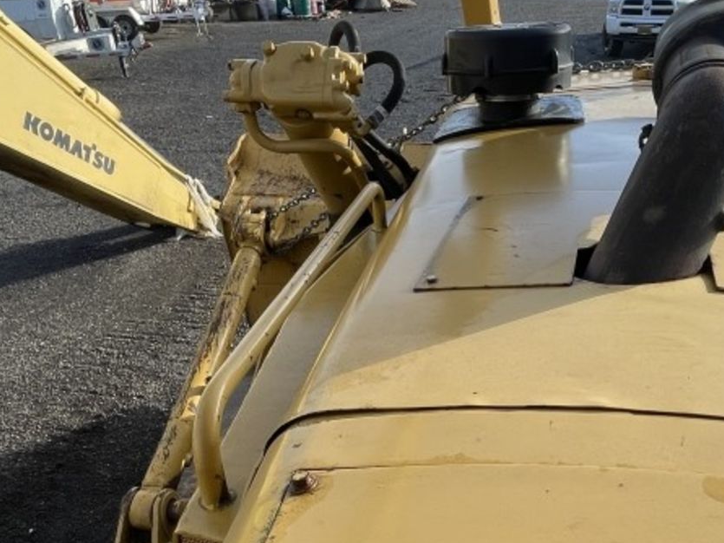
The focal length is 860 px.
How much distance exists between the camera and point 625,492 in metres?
1.41

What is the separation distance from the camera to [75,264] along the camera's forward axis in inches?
340

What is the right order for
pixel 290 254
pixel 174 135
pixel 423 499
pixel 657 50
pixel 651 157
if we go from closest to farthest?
pixel 423 499
pixel 651 157
pixel 657 50
pixel 290 254
pixel 174 135

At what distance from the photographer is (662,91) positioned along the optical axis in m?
2.48

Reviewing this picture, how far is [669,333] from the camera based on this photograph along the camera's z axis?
184 centimetres

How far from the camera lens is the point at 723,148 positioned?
81.3 inches

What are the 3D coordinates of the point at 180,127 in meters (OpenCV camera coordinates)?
(-2.67, -2.11, 13.89)

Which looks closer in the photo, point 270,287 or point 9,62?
point 270,287

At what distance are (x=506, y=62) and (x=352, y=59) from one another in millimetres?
645

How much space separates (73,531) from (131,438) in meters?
0.92

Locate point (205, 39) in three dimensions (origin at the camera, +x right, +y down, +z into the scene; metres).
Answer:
(-4.03, -6.05, 24.55)

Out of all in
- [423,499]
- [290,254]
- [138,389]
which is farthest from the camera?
[138,389]

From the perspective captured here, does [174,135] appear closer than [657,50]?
No

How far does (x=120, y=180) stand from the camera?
775 cm

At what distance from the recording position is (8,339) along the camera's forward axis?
717cm

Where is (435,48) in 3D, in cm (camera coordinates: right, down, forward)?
(172, -488, 1973)

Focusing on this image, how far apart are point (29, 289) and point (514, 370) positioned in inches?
283

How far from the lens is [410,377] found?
6.09 ft

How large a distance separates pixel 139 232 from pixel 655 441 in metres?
8.32

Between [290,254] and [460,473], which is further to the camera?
[290,254]

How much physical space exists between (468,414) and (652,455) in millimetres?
378

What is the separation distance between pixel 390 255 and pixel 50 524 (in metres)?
3.07

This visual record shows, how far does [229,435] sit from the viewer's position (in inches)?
90.4
